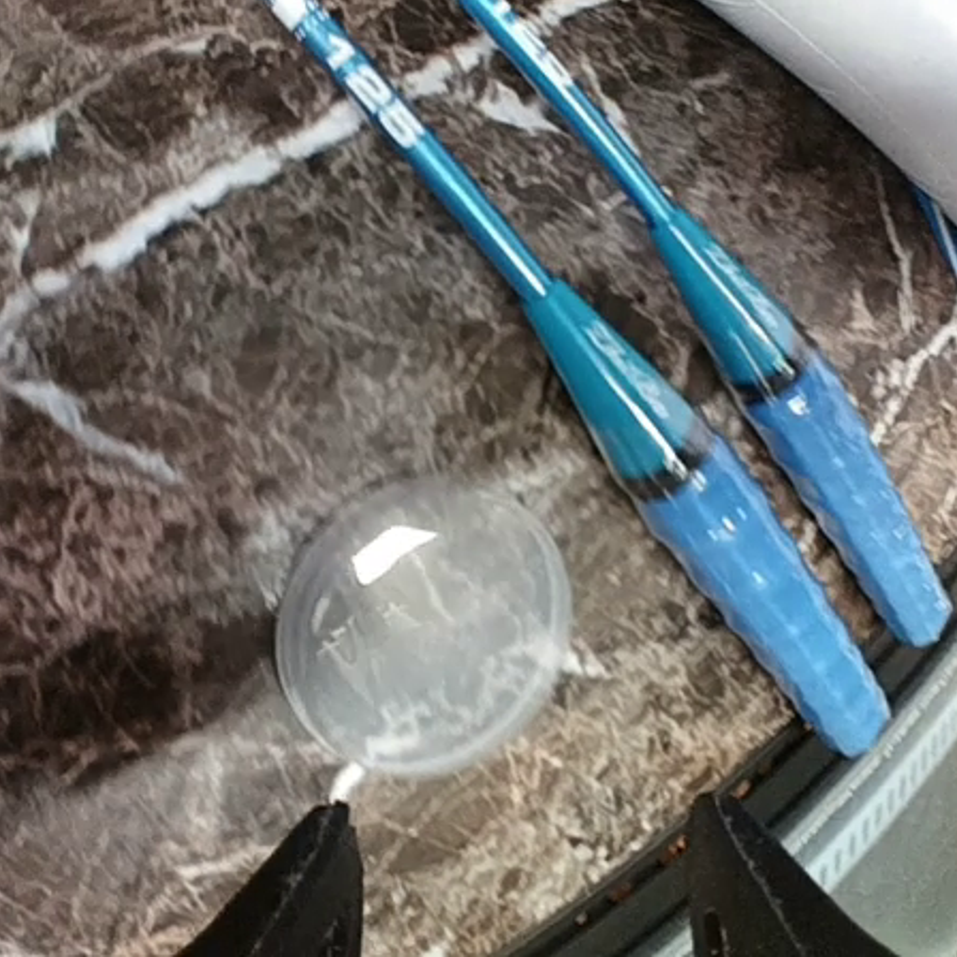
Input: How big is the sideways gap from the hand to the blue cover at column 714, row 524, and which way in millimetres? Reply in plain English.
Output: 42 mm to the right, approximately.
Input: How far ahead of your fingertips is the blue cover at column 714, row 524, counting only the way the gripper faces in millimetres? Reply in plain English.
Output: The blue cover at column 714, row 524: 75 mm.
